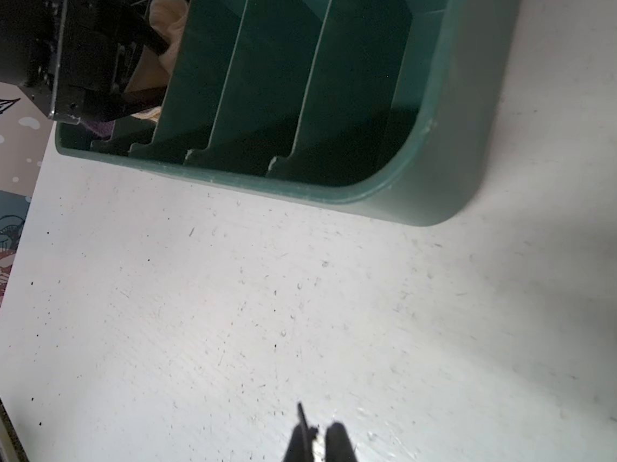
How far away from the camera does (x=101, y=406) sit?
13.23 inches

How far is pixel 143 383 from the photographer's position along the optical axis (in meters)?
0.302

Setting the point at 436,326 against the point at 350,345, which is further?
the point at 350,345

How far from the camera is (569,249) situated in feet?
0.462

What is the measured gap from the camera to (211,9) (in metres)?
0.222

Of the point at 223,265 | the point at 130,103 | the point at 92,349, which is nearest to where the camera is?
the point at 130,103

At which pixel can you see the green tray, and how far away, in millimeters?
(361,196), 109 millimeters

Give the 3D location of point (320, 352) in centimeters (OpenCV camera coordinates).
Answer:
(0.7, 6.3, 20.3)

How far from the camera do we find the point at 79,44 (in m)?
0.184

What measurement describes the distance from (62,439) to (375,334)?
367 mm

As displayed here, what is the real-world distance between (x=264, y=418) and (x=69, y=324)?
0.306 m

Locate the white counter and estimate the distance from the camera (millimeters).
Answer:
(418,334), 171 millimeters

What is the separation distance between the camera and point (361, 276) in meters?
0.196

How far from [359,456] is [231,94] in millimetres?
180

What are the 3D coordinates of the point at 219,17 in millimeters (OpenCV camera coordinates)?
(-54, -123, 225)

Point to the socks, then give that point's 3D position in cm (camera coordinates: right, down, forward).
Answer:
[169,17], at (-8.5, -12.3, 22.7)

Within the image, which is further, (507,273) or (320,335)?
(320,335)

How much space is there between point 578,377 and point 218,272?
216 millimetres

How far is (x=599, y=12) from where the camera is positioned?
0.147m

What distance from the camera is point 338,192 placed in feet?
0.371
